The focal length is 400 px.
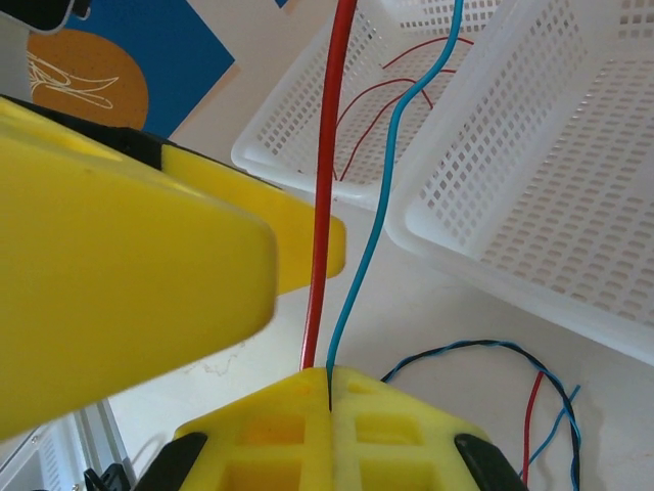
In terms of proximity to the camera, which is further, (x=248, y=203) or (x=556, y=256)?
(x=556, y=256)

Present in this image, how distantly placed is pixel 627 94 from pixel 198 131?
0.53 meters

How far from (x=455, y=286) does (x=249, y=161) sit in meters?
0.27

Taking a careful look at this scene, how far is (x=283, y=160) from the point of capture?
0.54 m

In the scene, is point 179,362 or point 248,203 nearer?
point 179,362

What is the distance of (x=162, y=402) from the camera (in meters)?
0.50

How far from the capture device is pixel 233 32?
1.909 feet

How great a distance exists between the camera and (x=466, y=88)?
0.34 metres

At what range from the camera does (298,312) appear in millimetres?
453

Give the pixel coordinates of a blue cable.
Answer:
(380, 205)

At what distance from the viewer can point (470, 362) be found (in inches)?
13.03

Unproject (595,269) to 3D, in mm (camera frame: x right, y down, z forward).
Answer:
(212, 19, 312)

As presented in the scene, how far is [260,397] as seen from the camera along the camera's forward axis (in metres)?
0.08

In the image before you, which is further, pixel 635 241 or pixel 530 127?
pixel 530 127

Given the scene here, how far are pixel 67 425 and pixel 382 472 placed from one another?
26.46 inches

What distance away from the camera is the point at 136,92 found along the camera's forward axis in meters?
0.53

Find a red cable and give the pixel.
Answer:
[325, 184]

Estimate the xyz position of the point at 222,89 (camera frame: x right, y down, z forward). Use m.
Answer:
(-0.155, -0.235, 0.602)

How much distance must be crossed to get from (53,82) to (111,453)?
0.46m
